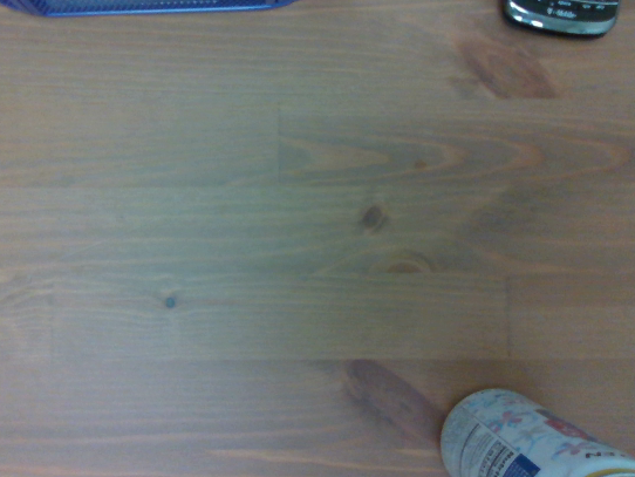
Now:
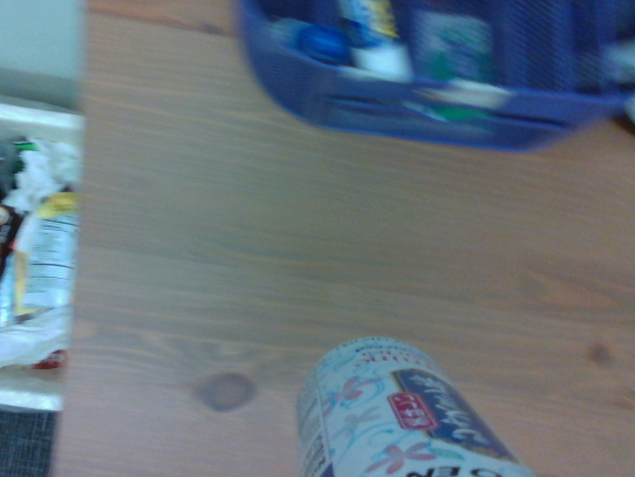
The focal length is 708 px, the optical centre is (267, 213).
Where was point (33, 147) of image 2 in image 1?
out of view
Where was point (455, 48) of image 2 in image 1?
out of view
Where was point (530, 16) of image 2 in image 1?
out of view
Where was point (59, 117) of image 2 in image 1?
out of view
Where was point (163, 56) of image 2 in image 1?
out of view
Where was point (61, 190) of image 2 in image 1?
out of view
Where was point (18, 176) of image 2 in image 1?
out of view
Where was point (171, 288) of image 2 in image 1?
out of view
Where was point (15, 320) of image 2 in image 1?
out of view
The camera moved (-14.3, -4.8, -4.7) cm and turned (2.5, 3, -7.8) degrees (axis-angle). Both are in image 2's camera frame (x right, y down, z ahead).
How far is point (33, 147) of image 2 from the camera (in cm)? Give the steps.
In image 1: out of view, so can't triangulate
Estimated depth: about 89.0 cm
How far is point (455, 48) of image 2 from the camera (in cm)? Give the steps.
In image 1: out of view, so can't triangulate
Estimated depth: about 41.3 cm
